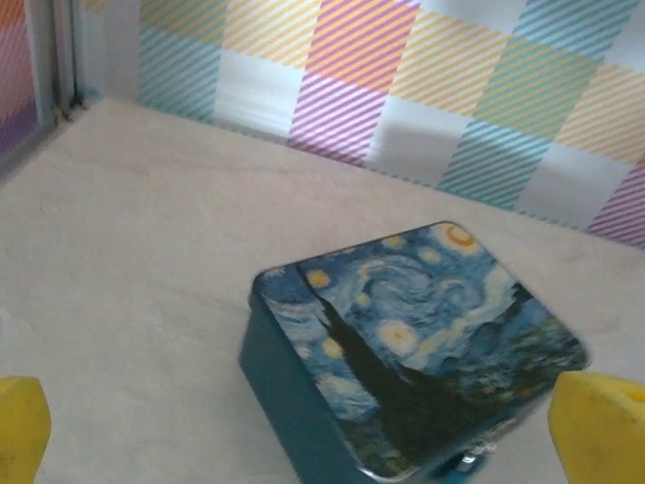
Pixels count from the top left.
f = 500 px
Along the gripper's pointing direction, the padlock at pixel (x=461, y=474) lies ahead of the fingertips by 11.6cm.
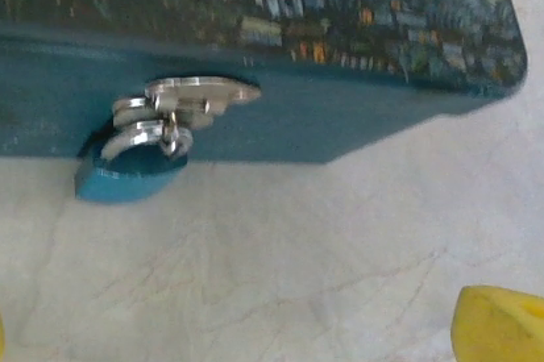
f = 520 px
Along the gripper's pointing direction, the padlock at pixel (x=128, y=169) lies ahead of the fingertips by 4.0cm.
